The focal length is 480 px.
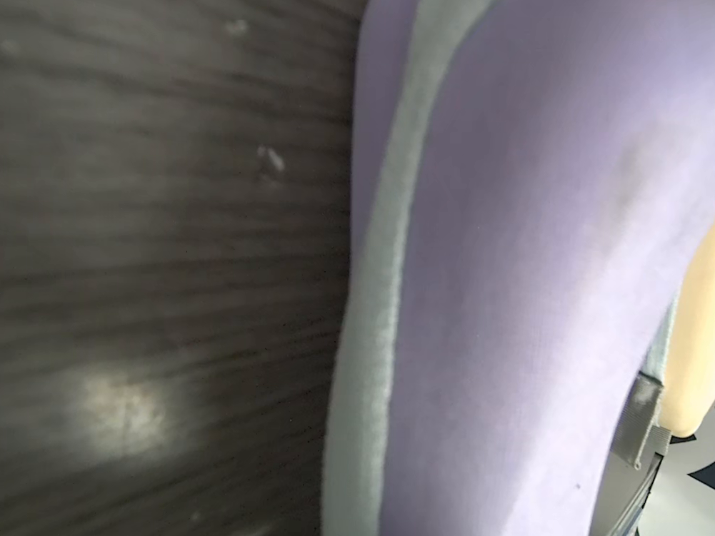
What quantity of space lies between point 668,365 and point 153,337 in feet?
0.696

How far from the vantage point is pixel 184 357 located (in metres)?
0.064

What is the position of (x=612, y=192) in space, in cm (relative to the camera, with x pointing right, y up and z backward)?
(3.1, 0.8, -5.6)

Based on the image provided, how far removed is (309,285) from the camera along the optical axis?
7.1 centimetres

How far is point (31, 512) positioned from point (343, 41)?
2.51 inches

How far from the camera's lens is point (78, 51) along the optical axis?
0.158 ft

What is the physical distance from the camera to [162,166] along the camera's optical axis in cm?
5.5

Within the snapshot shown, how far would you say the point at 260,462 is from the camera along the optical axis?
0.079m

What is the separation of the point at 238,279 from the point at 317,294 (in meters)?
0.013

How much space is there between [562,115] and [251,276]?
1.66 inches

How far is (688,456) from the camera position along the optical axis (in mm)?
579

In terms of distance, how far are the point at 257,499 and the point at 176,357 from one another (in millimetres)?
33

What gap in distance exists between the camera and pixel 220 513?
3.02 inches

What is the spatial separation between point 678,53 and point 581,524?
10.1 cm

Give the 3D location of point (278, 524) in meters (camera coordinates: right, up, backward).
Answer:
(-0.014, -0.045, -0.088)

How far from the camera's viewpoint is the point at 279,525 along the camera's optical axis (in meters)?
0.088

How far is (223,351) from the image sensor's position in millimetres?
67

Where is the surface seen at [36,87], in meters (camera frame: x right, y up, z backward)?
(-0.028, 0.015, -0.047)
